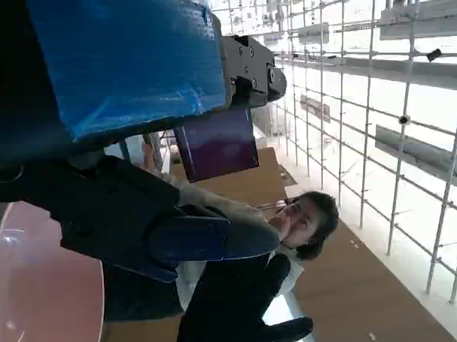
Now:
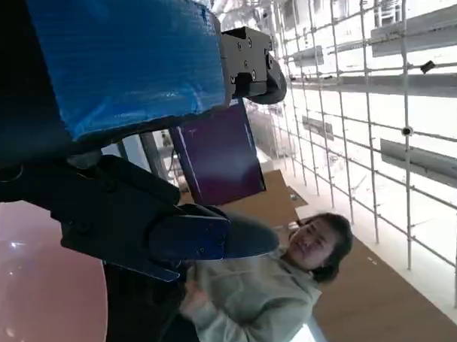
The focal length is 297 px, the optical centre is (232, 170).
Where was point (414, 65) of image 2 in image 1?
[420, 52]
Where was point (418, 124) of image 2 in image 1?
[416, 113]
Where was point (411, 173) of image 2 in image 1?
[402, 162]
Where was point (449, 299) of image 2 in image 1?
[422, 285]
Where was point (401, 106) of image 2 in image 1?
[402, 93]
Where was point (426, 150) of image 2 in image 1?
[420, 140]
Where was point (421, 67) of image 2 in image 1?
[428, 55]
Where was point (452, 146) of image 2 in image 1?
[446, 139]
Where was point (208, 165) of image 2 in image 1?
[201, 136]
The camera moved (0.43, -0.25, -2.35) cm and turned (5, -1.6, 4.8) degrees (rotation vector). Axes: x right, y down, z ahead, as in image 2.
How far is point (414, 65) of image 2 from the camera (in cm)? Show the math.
Same point in image 1: (420, 52)
Lens distortion: small
With the camera's turn undone = (420, 52) rotated by (-5, 1.6, -4.8) degrees = (416, 64)
Parallax in x = 416 - 414 = 2 px, too small to triangulate
Depth by eye ≈ 266.0 cm
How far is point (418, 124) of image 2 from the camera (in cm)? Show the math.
Same point in image 1: (416, 113)
Lens distortion: small
With the camera's turn undone = (416, 113) rotated by (-5, 1.6, -4.8) degrees = (420, 123)
Parallax in x = 420 - 418 = 2 px, too small to triangulate
Depth by eye ≈ 277.7 cm
